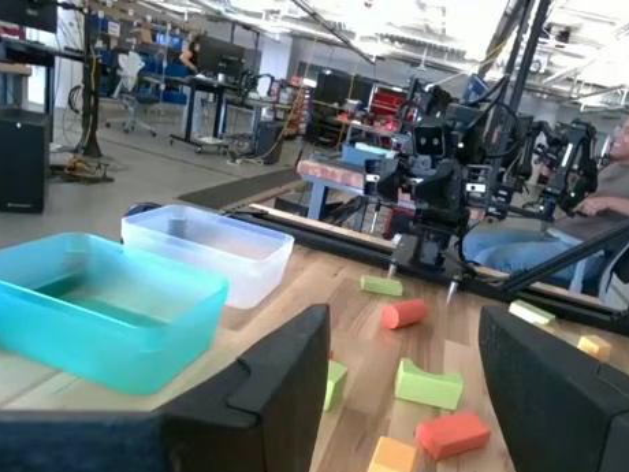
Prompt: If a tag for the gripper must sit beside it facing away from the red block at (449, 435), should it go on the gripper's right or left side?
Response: left

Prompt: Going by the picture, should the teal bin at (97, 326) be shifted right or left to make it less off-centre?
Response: right

